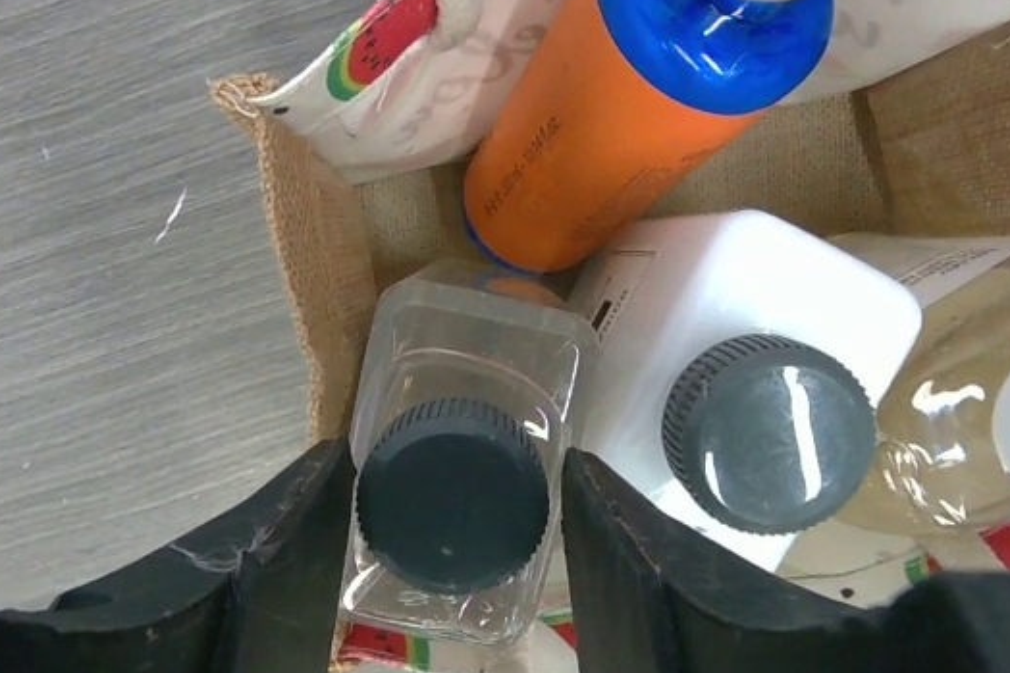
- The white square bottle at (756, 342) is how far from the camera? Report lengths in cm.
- Roughly 13.6 centimeters.
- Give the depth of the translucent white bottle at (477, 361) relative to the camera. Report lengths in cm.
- Maybe 15.5 centimeters.
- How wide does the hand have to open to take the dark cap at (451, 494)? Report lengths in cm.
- Around 3.4 centimeters across.
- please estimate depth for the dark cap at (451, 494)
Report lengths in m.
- The depth is 0.134 meters.
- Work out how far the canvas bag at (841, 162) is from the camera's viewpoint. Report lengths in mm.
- I'd estimate 291 millimeters.
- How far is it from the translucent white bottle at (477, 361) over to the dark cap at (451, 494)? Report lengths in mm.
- I get 32 millimeters.
